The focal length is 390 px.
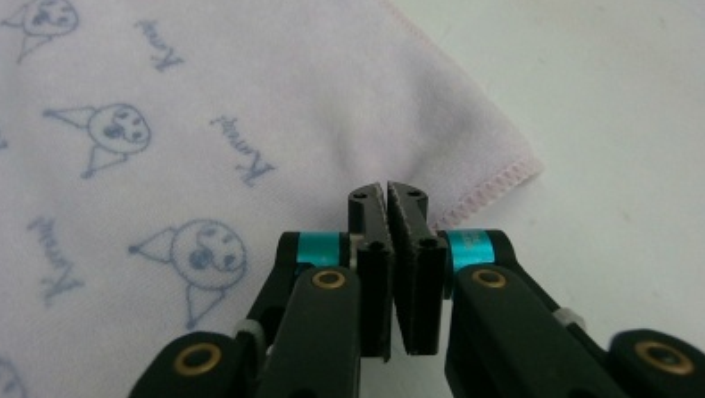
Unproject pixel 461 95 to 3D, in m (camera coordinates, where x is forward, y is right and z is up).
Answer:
(0.120, 0.033, 0.032)

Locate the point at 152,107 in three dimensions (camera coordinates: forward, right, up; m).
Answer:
(0.128, -0.067, 0.030)

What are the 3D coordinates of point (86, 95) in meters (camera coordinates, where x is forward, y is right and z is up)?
(0.127, -0.089, 0.035)

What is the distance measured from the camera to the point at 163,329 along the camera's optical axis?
0.302ft

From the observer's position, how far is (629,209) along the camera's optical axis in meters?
0.12

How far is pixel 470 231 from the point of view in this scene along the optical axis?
0.09m

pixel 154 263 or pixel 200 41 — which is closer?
pixel 154 263

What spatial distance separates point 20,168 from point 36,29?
70 millimetres

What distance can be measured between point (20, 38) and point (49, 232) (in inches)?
3.65

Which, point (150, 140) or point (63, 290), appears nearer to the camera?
point (63, 290)

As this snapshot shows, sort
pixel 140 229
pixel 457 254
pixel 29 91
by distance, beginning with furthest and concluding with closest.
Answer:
pixel 29 91 → pixel 140 229 → pixel 457 254

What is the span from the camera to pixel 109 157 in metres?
0.12

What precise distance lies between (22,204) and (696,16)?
249 mm

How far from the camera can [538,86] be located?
139 millimetres

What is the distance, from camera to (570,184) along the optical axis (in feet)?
0.41

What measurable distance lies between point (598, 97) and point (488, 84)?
4.1 centimetres

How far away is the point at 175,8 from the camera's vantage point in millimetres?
151

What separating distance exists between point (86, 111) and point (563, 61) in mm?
167

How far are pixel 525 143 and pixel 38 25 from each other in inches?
7.18

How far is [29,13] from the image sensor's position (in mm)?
147

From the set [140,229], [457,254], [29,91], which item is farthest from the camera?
[29,91]

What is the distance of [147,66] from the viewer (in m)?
0.14

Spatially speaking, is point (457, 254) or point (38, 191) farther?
point (38, 191)
